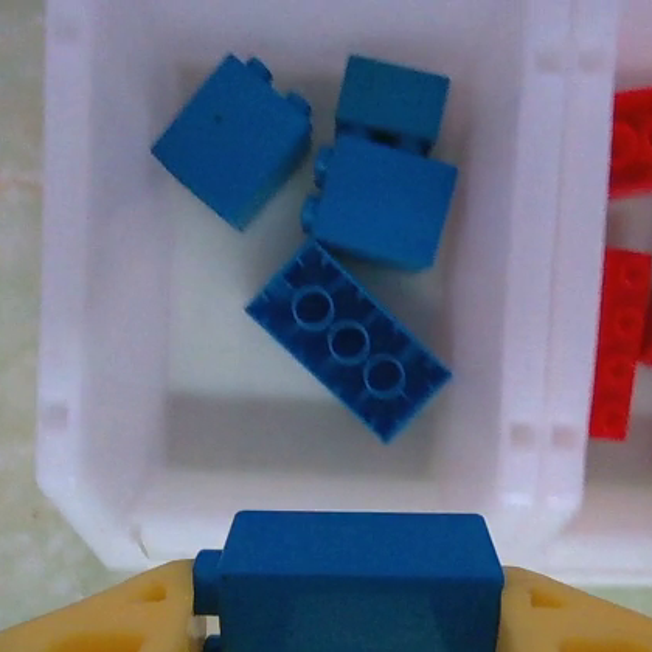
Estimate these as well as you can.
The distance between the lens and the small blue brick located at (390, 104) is 18.3 cm.
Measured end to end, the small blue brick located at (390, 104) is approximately 3.1 cm.
